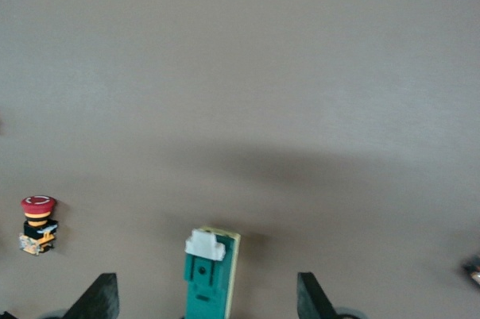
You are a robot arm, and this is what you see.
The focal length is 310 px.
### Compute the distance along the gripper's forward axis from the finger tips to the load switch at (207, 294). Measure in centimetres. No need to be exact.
About 15 centimetres along the axis.

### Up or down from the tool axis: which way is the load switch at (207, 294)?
Go down.

